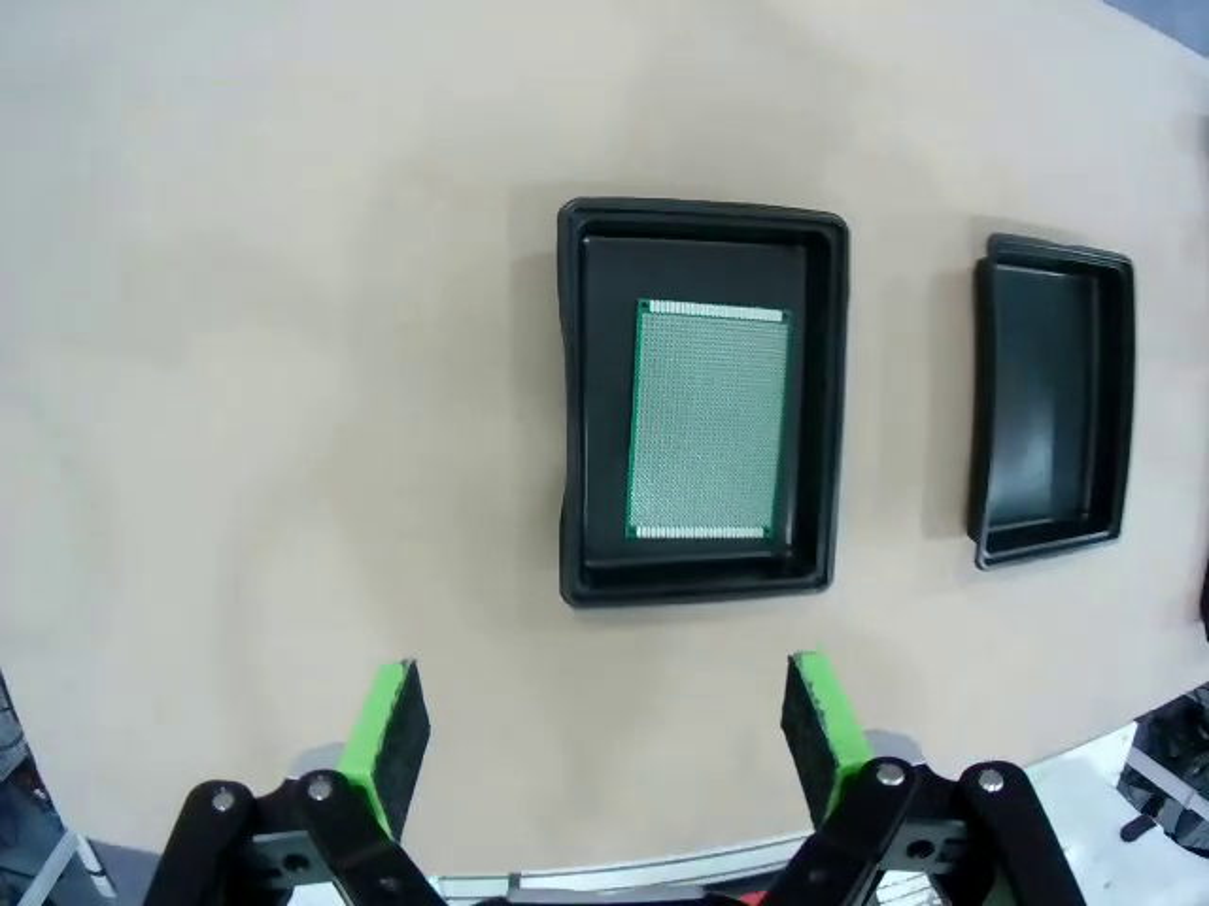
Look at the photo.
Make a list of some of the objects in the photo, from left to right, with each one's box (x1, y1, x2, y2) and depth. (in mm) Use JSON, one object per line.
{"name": "black plastic tray", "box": [557, 198, 848, 606], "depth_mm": 319}
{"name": "green perforated circuit board", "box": [627, 300, 790, 540], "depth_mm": 340}
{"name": "black plastic tray", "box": [967, 234, 1135, 568], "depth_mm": 362}

